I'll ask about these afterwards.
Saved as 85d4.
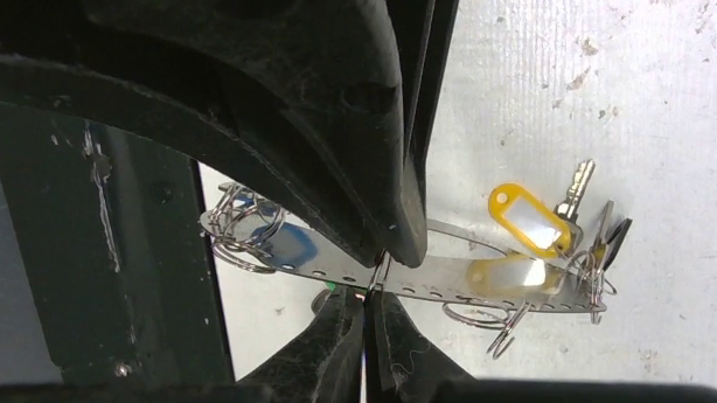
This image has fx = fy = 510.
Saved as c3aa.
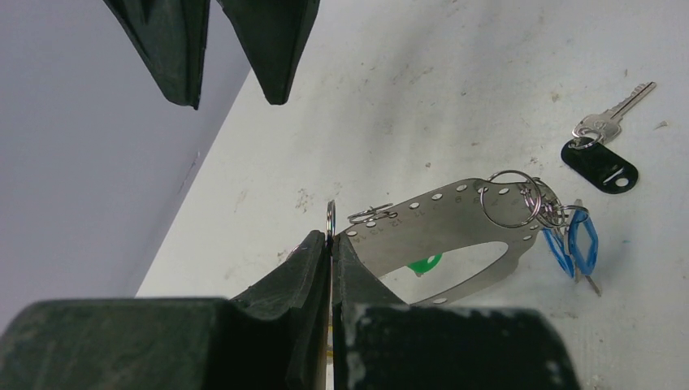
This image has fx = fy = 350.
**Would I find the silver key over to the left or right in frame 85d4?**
Right.

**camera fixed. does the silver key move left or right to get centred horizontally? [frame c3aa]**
Left.

